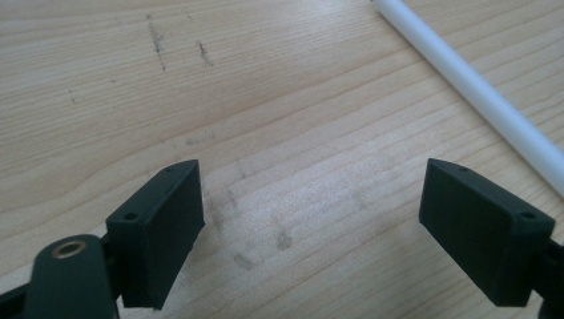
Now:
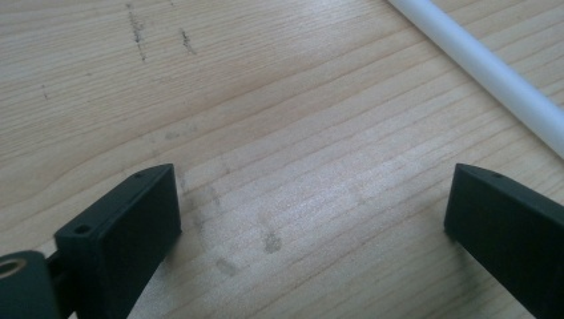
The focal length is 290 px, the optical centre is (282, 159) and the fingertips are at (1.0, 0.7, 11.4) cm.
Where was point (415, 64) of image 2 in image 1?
[412, 83]
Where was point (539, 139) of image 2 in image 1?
[518, 153]
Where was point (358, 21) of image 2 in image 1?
[361, 41]
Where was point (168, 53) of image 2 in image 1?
[186, 64]
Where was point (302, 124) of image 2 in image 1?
[310, 135]
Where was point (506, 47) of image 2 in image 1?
[492, 70]
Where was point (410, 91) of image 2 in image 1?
[407, 107]
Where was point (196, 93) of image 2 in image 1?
[213, 103]
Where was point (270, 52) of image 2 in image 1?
[281, 67]
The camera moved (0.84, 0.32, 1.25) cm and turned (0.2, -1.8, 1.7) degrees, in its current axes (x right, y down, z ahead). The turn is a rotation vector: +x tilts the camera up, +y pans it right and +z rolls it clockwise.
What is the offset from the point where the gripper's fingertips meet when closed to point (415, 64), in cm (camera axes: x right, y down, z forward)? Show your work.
Match in image 1: (412, 83)
Lens distortion: small
Without the rotation = (412, 83) rotated by (-0.2, 1.8, -1.7) degrees = (421, 79)
Parallax in y = 79 - 64 = 15 px
Pixels from centre = 79 - 159 = -80 px
Depth = (focal length * move down - pixels from centre * move ahead) / parallax = (290 * 0.32 - (-80) * 1.25) / 15 = (92.8 - (-100)) / 15 = 192.8 / 15 = 12.9 cm
Right of the camera = (x - centre x) * depth / focal length = (415 - 282) * 12.9 / 290 = 5.9 cm
Down from the camera = (y - centre y) * depth / focal length = (64 - 159) * 12.9 / 290 = -4.2 cm
Offset = (right, down, depth) - fingertips = (5.9, -4.2, 12.9) - (1.0, 0.7, 11.4) = (4.9, -4.9, 1.5) cm
Between the fingers? no
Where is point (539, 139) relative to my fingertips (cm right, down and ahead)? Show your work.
Match in image 1: (518, 153)
Lens distortion: small
Without the rotation = (518, 153) rotated by (-0.2, 1.8, -1.7) degrees = (533, 147)
Parallax in y = 147 - 139 = 8 px, too small to triangulate
Estimated depth: about 11.6 cm
Right of the camera = (x - centre x) * depth / focal length = (539 - 282) * 11.6 / 290 = 10.3 cm
Down from the camera = (y - centre y) * depth / focal length = (139 - 159) * 11.6 / 290 = -0.8 cm
Offset = (right, down, depth) - fingertips = (10.3, -0.8, 11.6) - (1.0, 0.7, 11.4) = (9.3, -1.5, 0.2) cm
Between the fingers? no
